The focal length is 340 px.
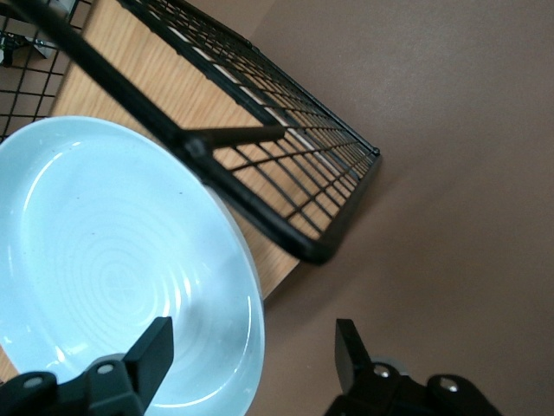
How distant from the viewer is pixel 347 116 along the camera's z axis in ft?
0.94

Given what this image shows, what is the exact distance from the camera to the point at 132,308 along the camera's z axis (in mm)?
184

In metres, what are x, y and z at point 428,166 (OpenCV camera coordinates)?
(0.123, -0.035, 0.274)

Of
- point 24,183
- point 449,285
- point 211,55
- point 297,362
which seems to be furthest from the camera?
point 297,362

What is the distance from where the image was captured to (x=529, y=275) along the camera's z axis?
0.873 ft

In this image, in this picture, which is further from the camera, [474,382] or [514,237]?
[474,382]

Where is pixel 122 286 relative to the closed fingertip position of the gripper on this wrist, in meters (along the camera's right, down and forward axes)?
(-0.075, -0.017, 0.019)

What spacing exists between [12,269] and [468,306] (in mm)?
339

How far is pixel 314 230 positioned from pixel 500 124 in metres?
0.25

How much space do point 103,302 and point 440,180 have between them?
25.8 cm

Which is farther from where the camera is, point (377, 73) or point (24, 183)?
point (377, 73)

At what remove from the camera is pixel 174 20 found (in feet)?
0.51

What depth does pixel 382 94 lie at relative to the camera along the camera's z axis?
0.897 feet

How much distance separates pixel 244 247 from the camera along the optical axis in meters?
0.14

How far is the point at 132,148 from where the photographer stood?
0.503ft

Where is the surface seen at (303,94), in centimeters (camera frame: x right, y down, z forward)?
(2.1, -9.8, 28.5)

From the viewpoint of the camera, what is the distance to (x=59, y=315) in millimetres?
204

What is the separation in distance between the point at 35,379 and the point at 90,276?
0.09 meters

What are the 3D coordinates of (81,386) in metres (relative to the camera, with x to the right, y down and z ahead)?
(-0.062, 0.055, 0.103)

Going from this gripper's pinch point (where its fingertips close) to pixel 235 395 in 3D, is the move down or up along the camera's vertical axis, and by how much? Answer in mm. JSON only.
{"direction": "down", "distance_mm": 30}

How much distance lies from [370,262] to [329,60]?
0.592 ft

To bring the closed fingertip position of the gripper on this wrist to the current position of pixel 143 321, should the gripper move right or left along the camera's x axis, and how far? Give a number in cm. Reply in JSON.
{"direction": "left", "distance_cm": 6.4}

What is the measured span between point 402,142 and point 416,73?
0.05 meters

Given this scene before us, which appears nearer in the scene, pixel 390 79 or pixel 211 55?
pixel 211 55

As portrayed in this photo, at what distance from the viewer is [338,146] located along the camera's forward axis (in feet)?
0.59

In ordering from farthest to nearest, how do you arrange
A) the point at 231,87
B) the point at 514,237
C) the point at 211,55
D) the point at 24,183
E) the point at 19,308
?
1. the point at 514,237
2. the point at 19,308
3. the point at 24,183
4. the point at 211,55
5. the point at 231,87

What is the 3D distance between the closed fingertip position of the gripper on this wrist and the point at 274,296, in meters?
0.19
